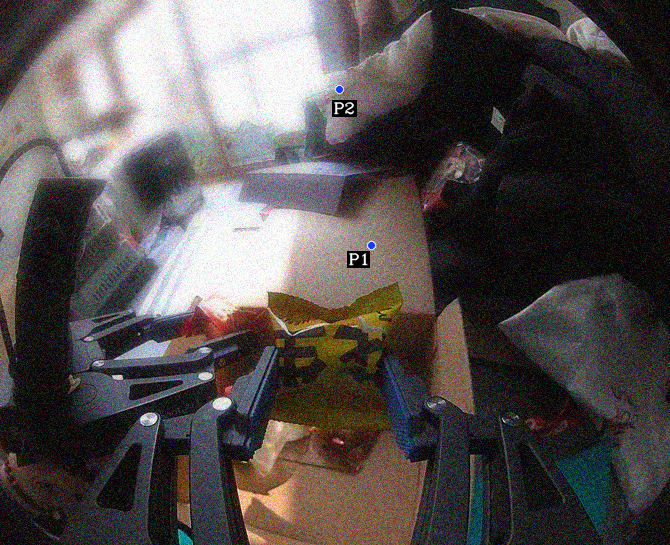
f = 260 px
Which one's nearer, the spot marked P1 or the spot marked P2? the spot marked P1
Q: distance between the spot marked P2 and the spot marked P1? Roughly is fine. 32 cm
